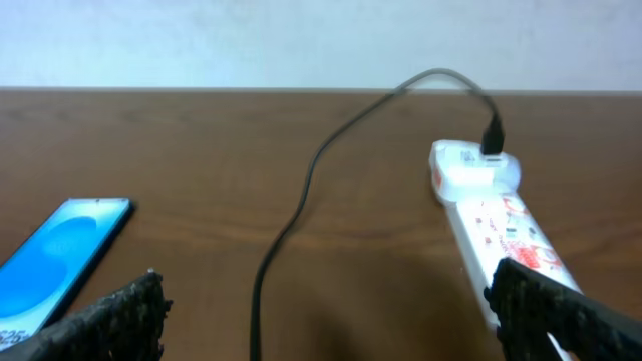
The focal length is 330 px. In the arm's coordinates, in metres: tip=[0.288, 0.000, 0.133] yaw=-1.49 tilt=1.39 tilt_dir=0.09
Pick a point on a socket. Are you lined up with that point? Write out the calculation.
Socket: at (493, 217)
Spot straight below the gripper: below the image
Offset right in the image ≈ 0.146 m
Offset up in the image ≈ 0.152 m
Image right, in the arm's axes = (cos(yaw), sin(yaw)) = (cos(-1.49), sin(-1.49)) = (0.081, -0.997)
Image up, in the arm's axes = (-sin(yaw), cos(yaw)) = (0.997, 0.081)
Move = offset right × image right + offset up × image up = 0.146 × (0.081, -0.997) + 0.152 × (0.997, 0.081) = (0.163, -0.133) m
Target = tip + move = (0.288, 0.000) + (0.163, -0.133) = (0.451, -0.133) m
Length of the move = √(0.163² + (-0.133)²) = 0.210 m
Lined up (within 0.02 m)? 0.210 ≥ 0.02, so no
